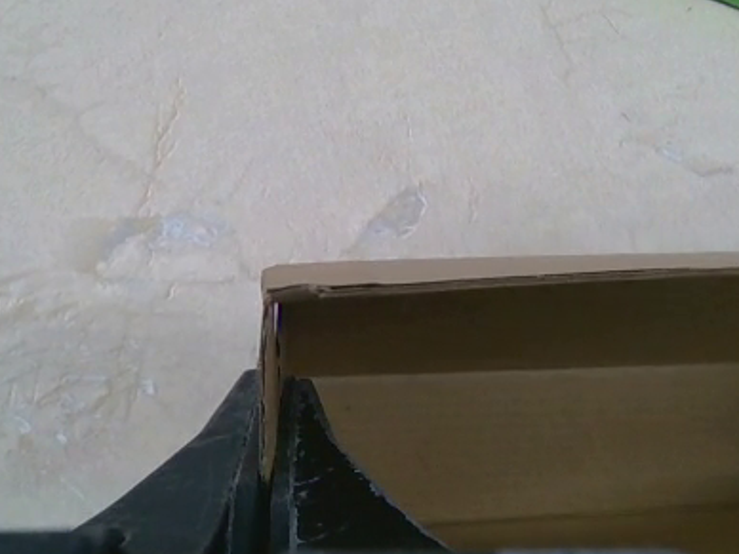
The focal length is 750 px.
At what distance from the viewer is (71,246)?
9.87 inches

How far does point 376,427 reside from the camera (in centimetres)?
21.4

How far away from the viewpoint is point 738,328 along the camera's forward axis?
19.9cm

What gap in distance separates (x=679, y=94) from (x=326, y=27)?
0.151 m

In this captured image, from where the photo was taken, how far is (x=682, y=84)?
321 mm

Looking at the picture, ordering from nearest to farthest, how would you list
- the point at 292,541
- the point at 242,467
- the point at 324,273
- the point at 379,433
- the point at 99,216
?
the point at 292,541, the point at 242,467, the point at 324,273, the point at 379,433, the point at 99,216

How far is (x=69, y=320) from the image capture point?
0.240 metres

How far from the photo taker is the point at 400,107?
295mm

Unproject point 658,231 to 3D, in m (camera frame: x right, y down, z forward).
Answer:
(0.109, -0.017, 0.288)

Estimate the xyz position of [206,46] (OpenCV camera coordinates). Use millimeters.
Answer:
(-66, -93, 295)

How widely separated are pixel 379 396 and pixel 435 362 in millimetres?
20

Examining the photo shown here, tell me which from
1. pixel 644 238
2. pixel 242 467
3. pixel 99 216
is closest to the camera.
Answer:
pixel 242 467

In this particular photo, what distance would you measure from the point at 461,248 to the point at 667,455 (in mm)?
96

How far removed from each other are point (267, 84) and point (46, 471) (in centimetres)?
16.4

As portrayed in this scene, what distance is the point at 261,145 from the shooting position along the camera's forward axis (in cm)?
27.9

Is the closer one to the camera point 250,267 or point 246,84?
point 250,267

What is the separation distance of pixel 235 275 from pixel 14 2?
15.3 cm

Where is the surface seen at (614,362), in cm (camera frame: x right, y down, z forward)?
(7.0, 2.5, 21.8)

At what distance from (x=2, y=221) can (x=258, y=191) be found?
0.296 feet

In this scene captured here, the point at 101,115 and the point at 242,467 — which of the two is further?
the point at 101,115

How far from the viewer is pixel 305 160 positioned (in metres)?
0.279

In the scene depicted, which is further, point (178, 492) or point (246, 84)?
point (246, 84)

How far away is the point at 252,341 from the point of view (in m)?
0.246
